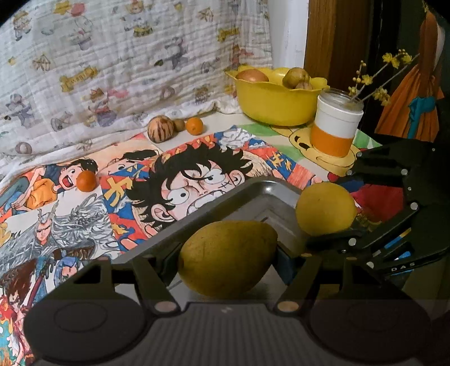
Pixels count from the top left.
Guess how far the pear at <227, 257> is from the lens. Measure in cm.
11.7 cm
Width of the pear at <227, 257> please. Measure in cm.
6.0 cm
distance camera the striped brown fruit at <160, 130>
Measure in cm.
34.3 cm
